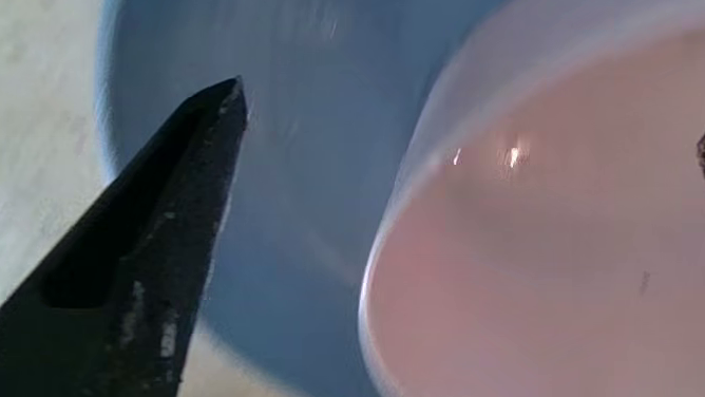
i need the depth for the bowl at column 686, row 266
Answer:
17 cm
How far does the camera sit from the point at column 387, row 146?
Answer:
15 cm
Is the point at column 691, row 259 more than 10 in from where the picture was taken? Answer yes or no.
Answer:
no
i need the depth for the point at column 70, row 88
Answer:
15 cm
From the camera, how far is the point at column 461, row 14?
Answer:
13 cm
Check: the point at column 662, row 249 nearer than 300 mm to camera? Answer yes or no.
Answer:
yes
